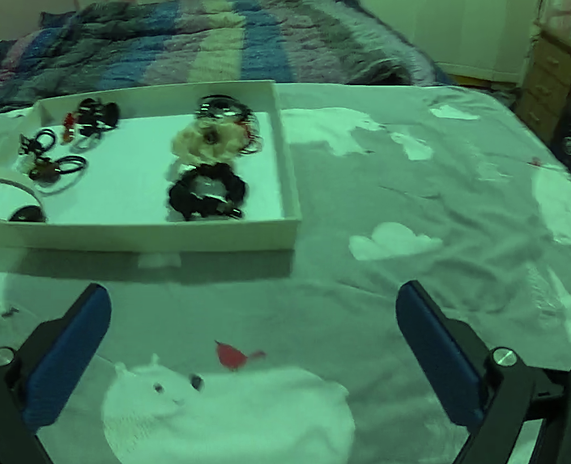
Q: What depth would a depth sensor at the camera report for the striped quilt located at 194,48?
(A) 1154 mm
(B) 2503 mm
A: A
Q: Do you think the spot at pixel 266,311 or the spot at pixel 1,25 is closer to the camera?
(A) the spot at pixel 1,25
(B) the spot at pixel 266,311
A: B
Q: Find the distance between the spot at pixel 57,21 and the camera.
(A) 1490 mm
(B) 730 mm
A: A
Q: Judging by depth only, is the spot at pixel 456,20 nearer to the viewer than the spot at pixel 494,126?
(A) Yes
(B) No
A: B
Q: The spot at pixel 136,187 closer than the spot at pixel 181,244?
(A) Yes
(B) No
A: B
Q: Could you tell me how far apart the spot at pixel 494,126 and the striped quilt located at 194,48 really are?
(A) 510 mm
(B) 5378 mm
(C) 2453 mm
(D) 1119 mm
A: D
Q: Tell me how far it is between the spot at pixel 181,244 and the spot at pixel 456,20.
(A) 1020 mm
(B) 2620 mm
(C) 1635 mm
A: B
